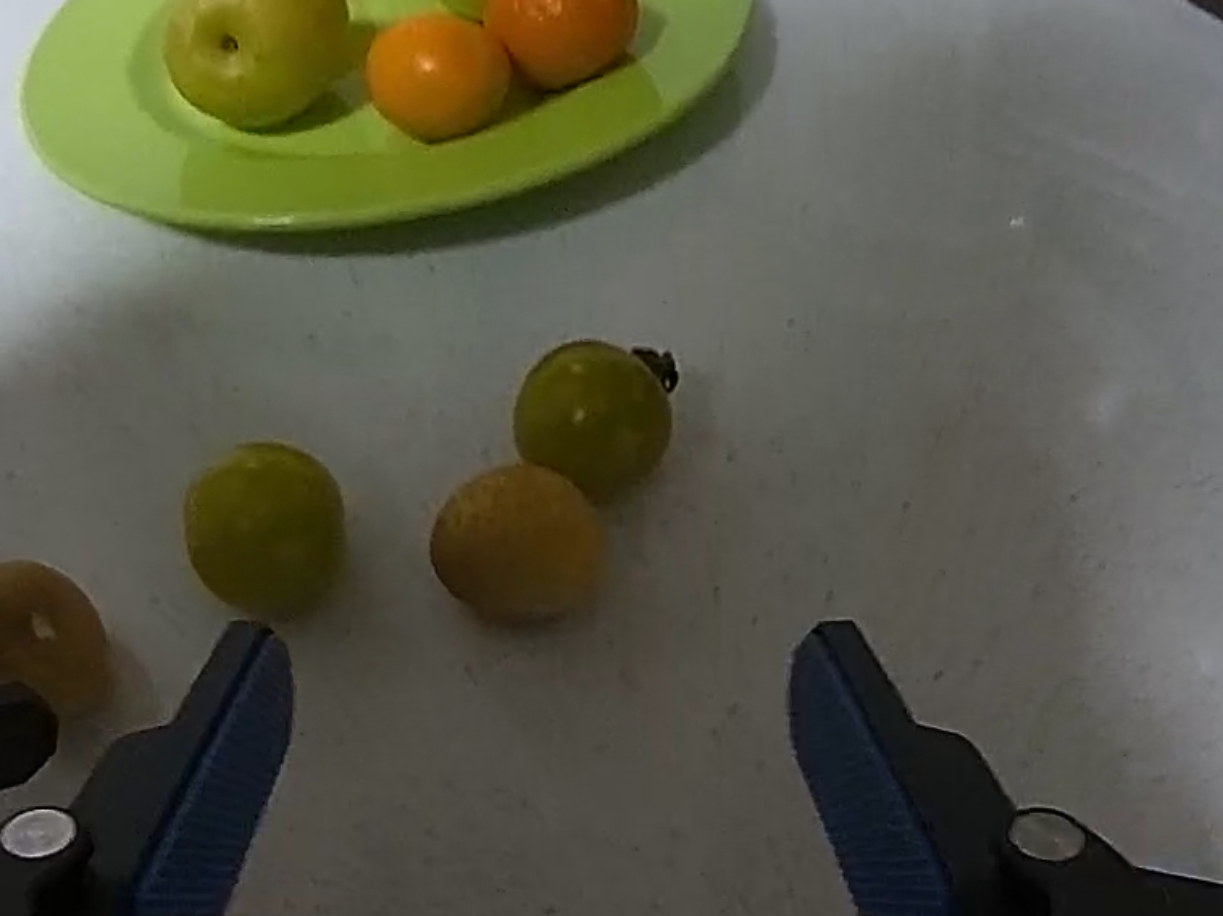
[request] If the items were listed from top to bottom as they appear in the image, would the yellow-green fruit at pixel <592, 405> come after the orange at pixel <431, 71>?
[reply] Yes.
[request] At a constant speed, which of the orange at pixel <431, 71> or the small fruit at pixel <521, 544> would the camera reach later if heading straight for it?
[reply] The orange.
